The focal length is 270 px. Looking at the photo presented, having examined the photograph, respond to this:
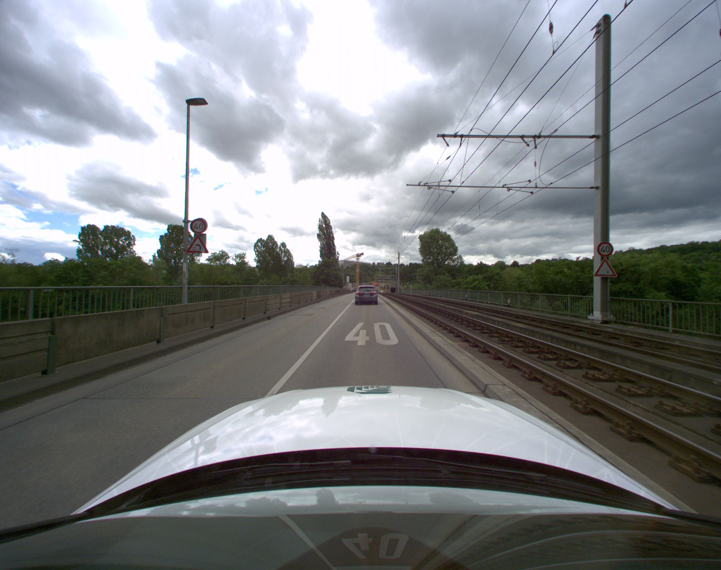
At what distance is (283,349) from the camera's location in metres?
6.34

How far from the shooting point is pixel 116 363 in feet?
15.4

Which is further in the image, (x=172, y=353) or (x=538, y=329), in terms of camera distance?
(x=538, y=329)

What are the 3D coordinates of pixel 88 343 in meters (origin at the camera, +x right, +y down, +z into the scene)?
(-4.70, 1.01, 4.57)

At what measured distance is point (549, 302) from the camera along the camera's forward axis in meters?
14.0

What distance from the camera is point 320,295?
27499mm

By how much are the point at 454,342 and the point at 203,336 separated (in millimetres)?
6475

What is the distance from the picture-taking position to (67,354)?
14.0 feet

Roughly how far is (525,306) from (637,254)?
313 feet

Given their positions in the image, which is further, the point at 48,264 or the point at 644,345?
the point at 48,264

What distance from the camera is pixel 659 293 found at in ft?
227

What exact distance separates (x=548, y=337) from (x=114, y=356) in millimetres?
9941

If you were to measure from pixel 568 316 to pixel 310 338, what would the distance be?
11666mm

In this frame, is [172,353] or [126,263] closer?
[172,353]

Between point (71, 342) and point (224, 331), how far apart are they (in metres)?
4.01

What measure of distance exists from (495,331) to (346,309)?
9.89 m

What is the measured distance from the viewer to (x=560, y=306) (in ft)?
43.4

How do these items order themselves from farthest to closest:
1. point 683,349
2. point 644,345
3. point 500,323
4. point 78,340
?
point 500,323 → point 644,345 → point 683,349 → point 78,340

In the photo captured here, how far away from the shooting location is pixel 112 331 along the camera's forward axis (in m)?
5.01

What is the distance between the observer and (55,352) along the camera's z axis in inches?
160

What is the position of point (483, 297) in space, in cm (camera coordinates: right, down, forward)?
(967, 118, 2214)

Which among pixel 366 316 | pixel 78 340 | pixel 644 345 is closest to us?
pixel 78 340

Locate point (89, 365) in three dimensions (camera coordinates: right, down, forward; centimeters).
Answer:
(-442, 130, 433)
